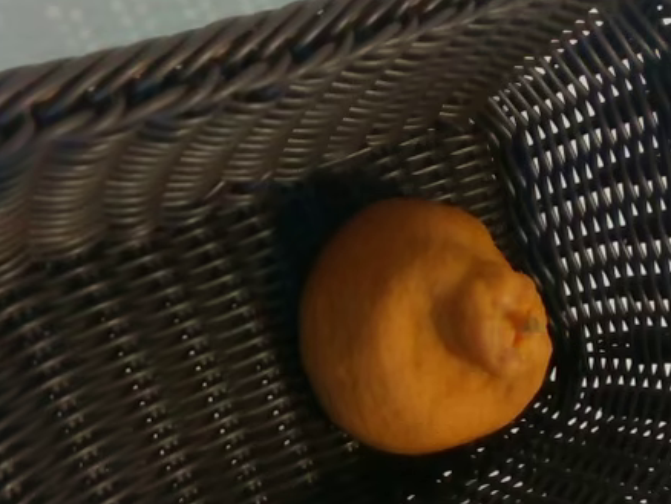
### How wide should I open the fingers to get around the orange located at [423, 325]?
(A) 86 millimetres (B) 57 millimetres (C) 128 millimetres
B

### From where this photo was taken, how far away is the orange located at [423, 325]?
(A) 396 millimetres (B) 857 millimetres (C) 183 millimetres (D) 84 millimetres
C

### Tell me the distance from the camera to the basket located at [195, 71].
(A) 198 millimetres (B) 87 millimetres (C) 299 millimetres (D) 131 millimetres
D

